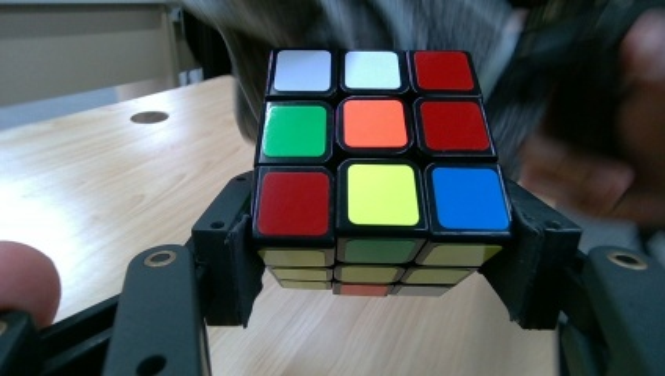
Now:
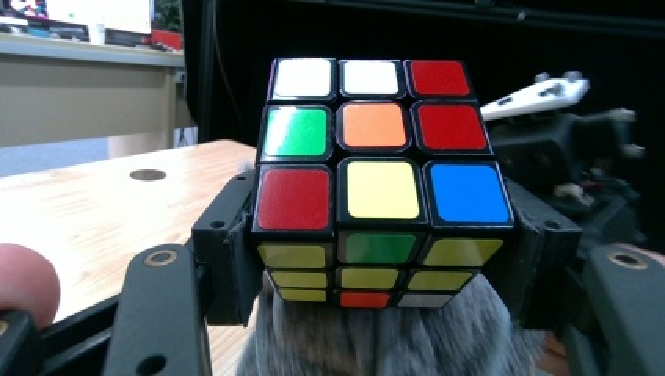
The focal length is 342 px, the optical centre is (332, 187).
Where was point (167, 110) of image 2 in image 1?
[168, 53]
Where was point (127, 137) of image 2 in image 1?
[130, 84]
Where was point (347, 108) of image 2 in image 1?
moved
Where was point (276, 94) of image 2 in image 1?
moved
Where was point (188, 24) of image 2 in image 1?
out of view
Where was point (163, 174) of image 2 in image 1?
[166, 115]
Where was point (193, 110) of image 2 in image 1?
[196, 50]
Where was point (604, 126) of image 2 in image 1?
out of view
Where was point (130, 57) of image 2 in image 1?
out of view
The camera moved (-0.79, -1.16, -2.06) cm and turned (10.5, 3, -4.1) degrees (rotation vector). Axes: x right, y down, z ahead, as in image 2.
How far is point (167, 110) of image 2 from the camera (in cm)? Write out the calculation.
Match in image 1: (168, 53)
Lens distortion: small
Without the rotation = (168, 53) rotated by (-10.5, -3, 4.1) degrees = (163, 107)
Shift in x = 163 - 167 = -4 px, too small to triangulate
Estimated depth ~ 179.0 cm
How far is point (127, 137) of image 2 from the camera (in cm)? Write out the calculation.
Match in image 1: (130, 84)
Lens distortion: small
Without the rotation = (130, 84) rotated by (-10.5, -3, 4.1) degrees = (120, 133)
Shift in x = 120 - 127 = -7 px, too small to triangulate
Estimated depth ~ 165.8 cm
